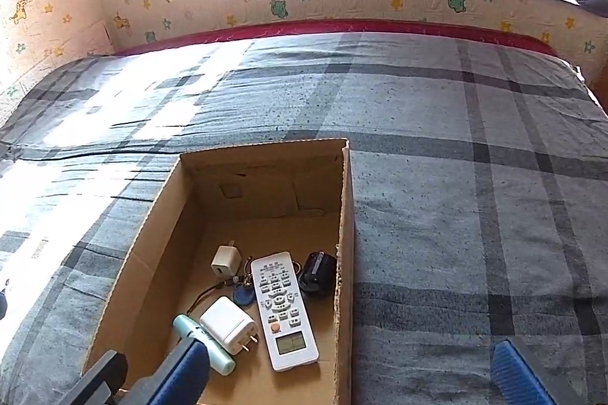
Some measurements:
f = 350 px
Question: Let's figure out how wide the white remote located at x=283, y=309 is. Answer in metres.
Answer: 0.048 metres

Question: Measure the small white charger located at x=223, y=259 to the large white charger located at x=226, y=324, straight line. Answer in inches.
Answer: 3.4 inches

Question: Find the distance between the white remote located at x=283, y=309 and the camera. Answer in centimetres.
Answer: 34.5 centimetres

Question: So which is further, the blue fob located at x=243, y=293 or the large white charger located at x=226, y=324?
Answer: the blue fob

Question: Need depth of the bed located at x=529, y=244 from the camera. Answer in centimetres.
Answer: 40.8 centimetres

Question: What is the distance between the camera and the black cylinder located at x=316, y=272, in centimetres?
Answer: 35.7 centimetres

